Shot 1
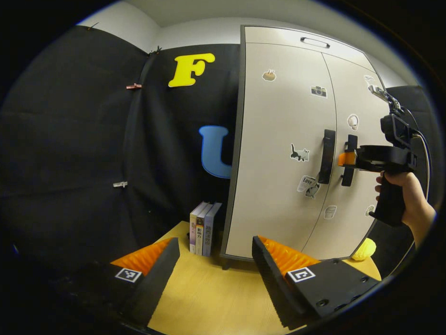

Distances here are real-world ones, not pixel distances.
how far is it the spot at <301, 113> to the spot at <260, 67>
187 mm

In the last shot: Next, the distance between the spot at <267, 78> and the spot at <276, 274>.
447 mm

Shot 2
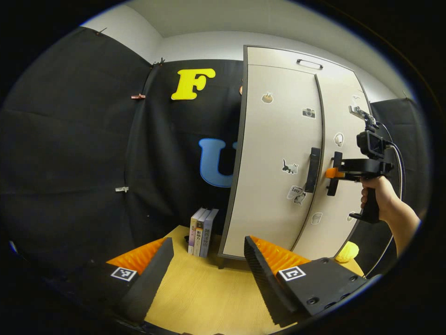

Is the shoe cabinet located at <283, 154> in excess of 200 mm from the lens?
yep

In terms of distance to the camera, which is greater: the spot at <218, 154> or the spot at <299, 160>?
the spot at <218, 154>

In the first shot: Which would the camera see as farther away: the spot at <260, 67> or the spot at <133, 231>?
the spot at <133, 231>

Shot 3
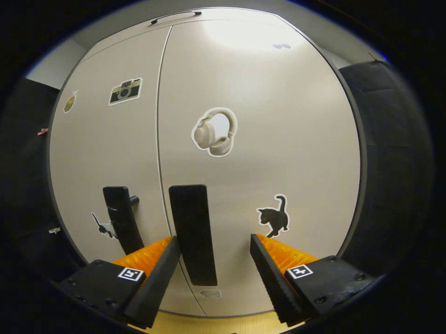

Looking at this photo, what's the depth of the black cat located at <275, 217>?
149 mm

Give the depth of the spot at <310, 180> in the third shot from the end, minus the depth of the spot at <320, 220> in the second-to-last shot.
-52 mm

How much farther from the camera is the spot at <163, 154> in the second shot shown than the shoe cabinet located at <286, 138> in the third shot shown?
705 mm

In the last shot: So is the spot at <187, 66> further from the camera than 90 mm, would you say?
yep

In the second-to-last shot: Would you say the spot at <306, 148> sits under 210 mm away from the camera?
nope

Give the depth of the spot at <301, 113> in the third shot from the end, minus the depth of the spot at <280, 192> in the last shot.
182 mm

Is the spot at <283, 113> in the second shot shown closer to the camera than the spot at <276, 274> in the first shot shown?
nope

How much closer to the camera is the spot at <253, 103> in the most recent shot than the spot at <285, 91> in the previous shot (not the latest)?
256 mm

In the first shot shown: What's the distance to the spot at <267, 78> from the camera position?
334 mm

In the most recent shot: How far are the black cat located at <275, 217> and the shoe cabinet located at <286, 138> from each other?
97 mm

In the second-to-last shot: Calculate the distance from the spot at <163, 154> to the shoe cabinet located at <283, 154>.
693 mm

